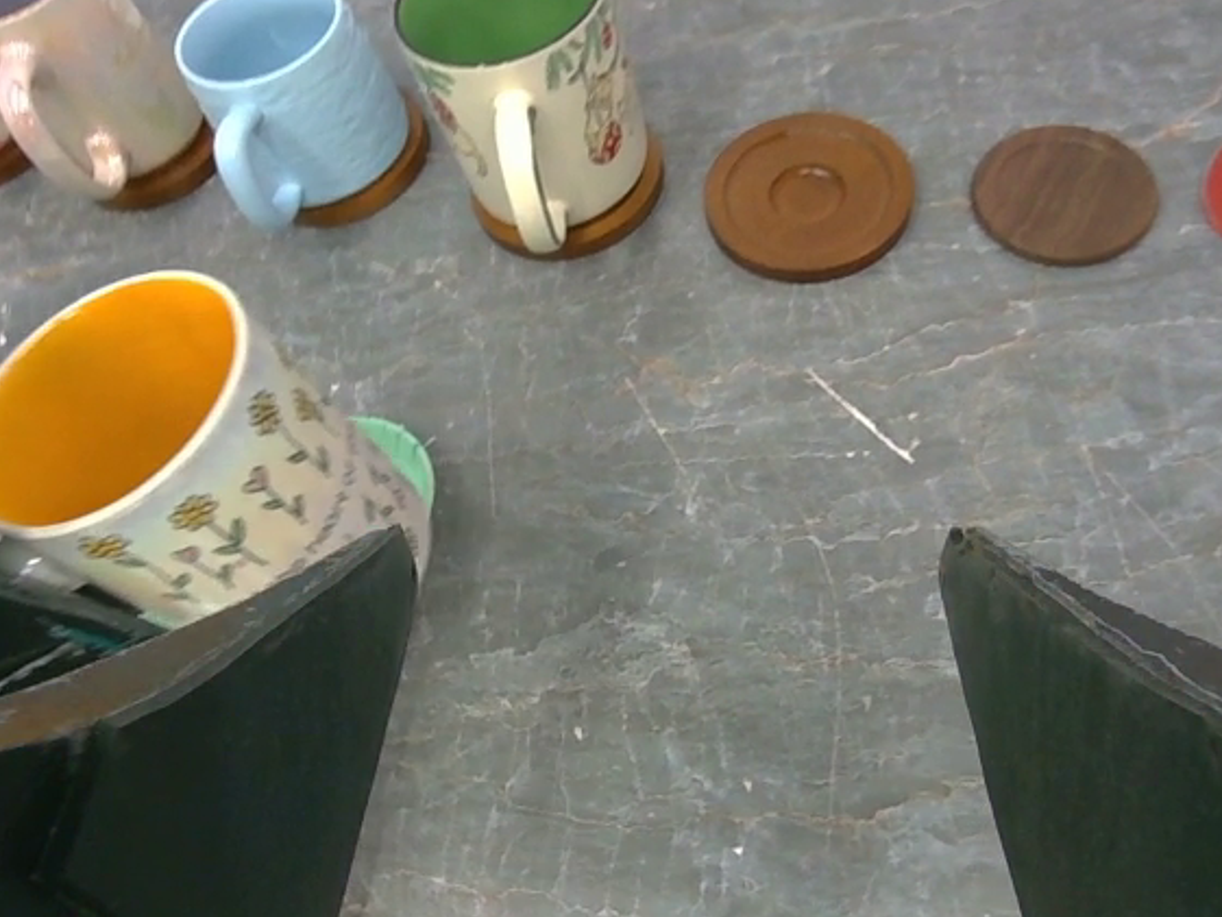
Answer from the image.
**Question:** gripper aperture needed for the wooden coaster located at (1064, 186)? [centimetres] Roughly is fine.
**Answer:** 9 cm wide.

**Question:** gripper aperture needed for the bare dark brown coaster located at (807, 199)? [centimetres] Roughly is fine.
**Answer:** 11 cm wide.

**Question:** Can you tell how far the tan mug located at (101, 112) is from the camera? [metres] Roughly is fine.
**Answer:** I'd estimate 0.53 m.

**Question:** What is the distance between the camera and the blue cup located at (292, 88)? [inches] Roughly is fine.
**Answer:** The depth is 19 in.

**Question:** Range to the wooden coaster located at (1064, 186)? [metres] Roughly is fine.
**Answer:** The camera is 0.48 m from the wooden coaster located at (1064, 186).

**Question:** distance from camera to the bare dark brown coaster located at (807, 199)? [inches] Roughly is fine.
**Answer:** 20 in or so.

